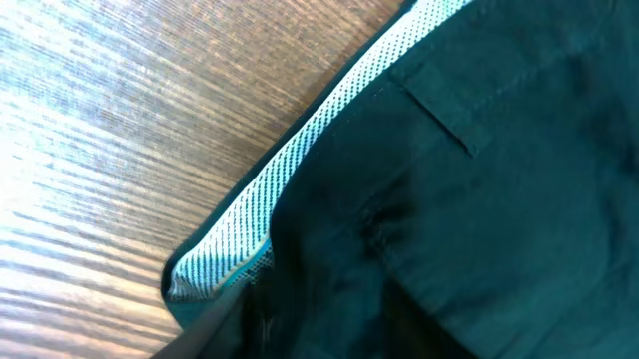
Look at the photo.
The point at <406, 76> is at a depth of 11.0 centimetres.
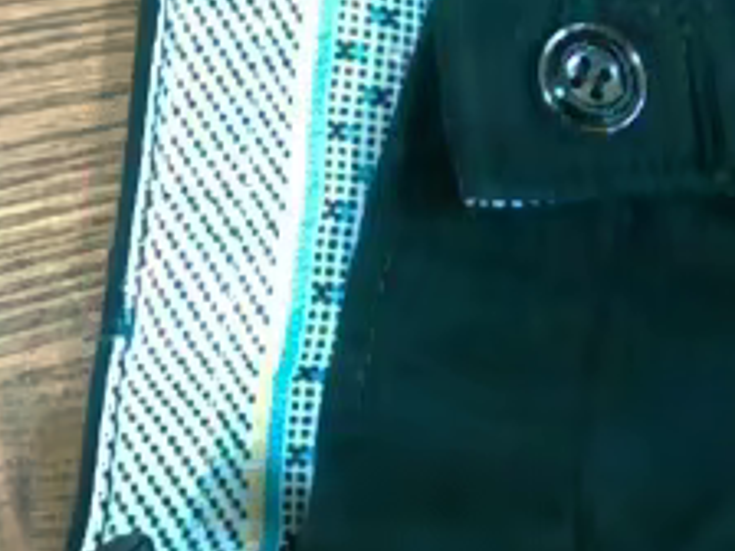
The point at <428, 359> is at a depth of 12.9 centimetres.
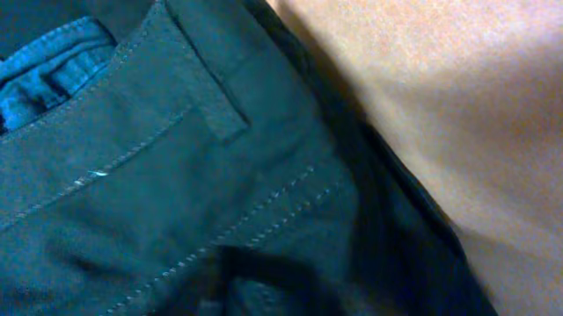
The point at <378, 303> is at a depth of 6.1 centimetres.
